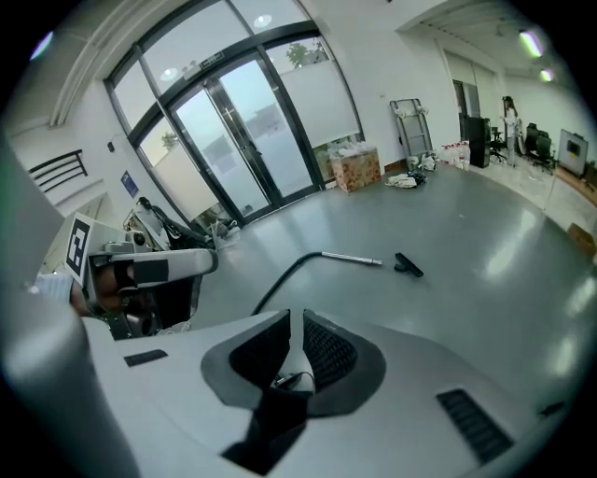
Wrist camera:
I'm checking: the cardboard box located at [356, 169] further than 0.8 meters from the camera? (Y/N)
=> Y
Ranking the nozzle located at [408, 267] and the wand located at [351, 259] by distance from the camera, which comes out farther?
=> wand
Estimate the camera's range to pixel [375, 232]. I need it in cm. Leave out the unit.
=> 114.7
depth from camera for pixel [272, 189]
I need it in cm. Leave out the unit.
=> 219.2
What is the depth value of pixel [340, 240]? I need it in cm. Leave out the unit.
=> 125.4
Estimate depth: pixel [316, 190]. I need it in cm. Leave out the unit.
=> 230.0
